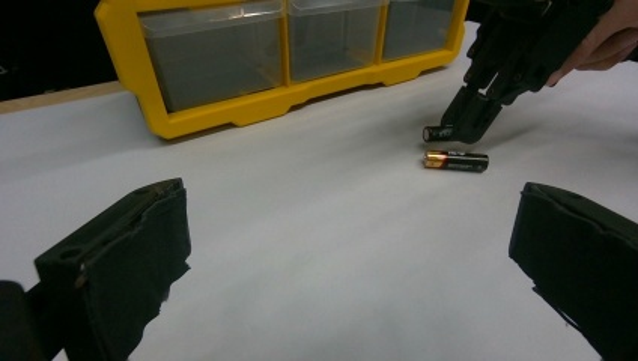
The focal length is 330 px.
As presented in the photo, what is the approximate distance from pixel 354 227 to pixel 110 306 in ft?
0.57

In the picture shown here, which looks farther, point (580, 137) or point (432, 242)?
point (580, 137)

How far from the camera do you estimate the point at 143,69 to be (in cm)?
24.7

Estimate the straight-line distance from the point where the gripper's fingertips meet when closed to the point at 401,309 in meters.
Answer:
0.10

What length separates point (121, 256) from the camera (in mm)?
65

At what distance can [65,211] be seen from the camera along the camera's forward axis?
230 millimetres

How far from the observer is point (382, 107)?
14.15 inches

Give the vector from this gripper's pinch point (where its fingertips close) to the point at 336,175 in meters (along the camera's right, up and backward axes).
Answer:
(0.004, 0.012, -0.152)

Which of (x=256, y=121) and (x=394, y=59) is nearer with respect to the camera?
(x=256, y=121)

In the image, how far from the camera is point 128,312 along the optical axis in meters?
0.07

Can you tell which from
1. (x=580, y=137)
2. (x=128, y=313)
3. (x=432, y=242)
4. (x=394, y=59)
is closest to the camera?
(x=128, y=313)

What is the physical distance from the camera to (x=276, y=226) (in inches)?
8.76

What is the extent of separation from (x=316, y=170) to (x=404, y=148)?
0.09 metres

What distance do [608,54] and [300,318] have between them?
293 mm

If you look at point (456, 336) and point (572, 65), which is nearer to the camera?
point (456, 336)

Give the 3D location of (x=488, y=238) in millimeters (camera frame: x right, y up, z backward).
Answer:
(112, -38, -216)

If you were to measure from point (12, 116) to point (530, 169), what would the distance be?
0.50 m

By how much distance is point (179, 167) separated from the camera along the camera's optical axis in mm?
271

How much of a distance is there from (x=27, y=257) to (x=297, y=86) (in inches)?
10.08

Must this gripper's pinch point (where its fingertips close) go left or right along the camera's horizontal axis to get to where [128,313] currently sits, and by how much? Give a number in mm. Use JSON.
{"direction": "left", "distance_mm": 49}

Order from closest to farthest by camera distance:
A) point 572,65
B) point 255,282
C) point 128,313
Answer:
point 128,313 < point 255,282 < point 572,65

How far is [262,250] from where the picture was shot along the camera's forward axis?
0.21 metres

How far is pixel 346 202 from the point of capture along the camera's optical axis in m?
0.24

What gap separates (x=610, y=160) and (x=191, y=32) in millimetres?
373

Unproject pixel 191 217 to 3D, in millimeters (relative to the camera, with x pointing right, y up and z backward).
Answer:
(-89, -25, -228)

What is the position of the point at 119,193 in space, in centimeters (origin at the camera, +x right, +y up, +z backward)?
(-15.1, -0.9, -24.6)

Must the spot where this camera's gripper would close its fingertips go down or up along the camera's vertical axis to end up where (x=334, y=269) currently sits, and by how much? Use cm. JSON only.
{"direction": "down", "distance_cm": 4.6}
